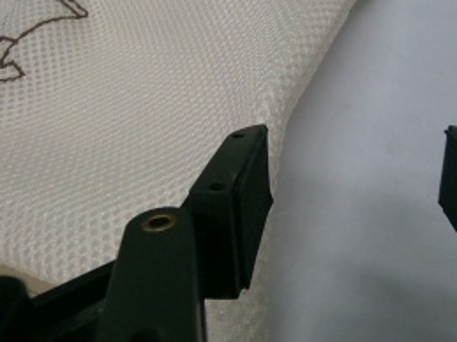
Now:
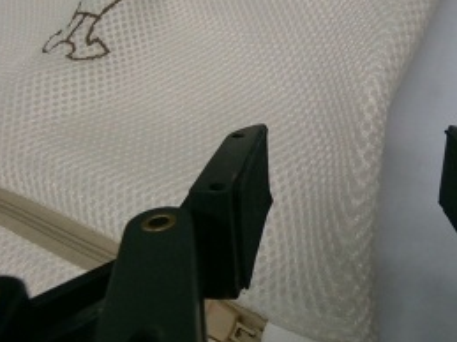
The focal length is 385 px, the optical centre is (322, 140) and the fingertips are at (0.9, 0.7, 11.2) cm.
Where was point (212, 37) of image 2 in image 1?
[133, 60]
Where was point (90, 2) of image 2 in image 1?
[9, 27]
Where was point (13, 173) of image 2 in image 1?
out of view
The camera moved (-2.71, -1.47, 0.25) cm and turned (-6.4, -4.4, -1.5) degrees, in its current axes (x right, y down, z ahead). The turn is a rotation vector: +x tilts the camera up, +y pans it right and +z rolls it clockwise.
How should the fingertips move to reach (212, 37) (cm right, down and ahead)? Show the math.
Match in image 1: (133, 60)
Lens distortion: small
With the camera's turn undone = (133, 60) rotated by (6.4, 4.4, 1.5) degrees = (166, 13)
Parallax in x = 166 − 212 = -46 px
Pixels from centre = 166 − 322 = -156 px
Depth = (focal length × move right − pixels from centre × move ahead) ÷ parallax = (385 × (-2.71) − (-156) × 0.25) ÷ (-46) = (-1043.35 − (-39)) ÷ (-46) = -1004.35 ÷ (-46) = 21.8 cm
Right of the camera = (x − centre x) × depth ÷ focal length = (212 − 322) × 21.8 ÷ 385 = -6.2 cm
Down from the camera = (y − centre y) × depth ÷ focal length = (37 − 140) × 21.8 ÷ 385 = -5.8 cm
Offset = (right, down, depth) − fingertips = (-6.2, -5.8, 21.8) − (0.9, 0.7, 11.2) = (-7.1, -6.5, 10.6) cm
If I closed now, would that point be between the fingertips? no
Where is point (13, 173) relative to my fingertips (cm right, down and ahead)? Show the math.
Match in image 1: out of view, so can't triangulate
Depth by eye ≈ 17.6 cm
Right of the camera ≈ -14.3 cm
Down from the camera ≈ 1.5 cm
Offset = (right, down, depth) − fingertips = (-14.3, 1.5, 17.6) − (0.9, 0.7, 11.2) = (-15.2, 0.8, 6.4) cm
If I closed now, would that point be between the fingertips? no
